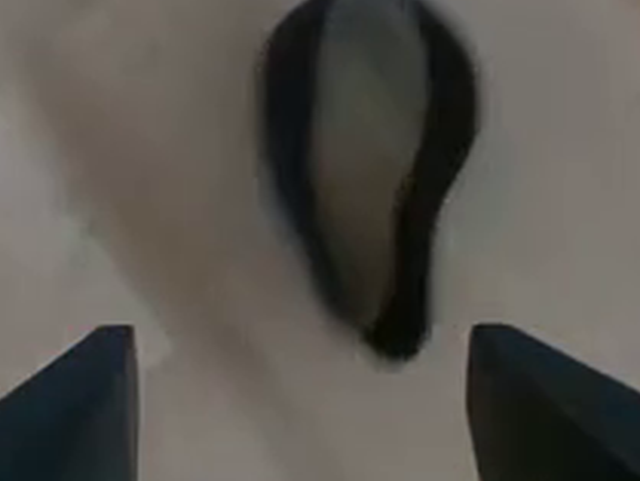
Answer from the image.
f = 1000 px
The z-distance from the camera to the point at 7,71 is 14.6 cm.
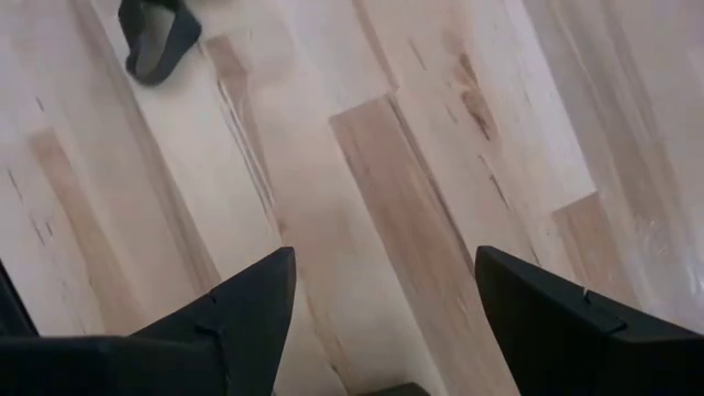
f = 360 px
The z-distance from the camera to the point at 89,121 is 18.3 cm.
